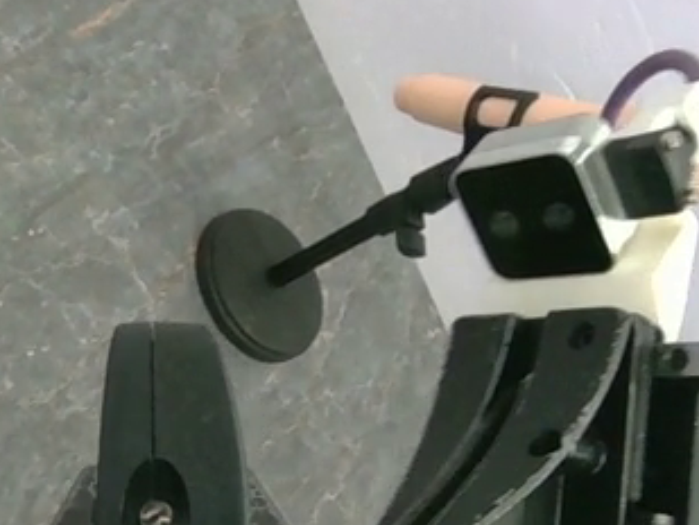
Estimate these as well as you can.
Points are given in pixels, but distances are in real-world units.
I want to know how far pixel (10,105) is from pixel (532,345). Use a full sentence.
Pixel (10,105) and pixel (532,345) are 42.7 cm apart.
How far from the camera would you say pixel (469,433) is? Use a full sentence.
Pixel (469,433) has a depth from the camera of 26.2 cm.
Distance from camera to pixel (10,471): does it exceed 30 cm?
yes
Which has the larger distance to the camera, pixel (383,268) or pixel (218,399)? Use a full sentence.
Between pixel (383,268) and pixel (218,399), the one lying at greater depth is pixel (383,268).
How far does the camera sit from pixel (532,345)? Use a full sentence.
Measured from the camera, pixel (532,345) is 27.9 cm away.
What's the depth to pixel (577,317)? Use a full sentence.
The camera sees pixel (577,317) at a depth of 27.0 cm.
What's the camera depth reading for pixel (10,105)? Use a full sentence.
The distance between the lens and pixel (10,105) is 59.4 cm.
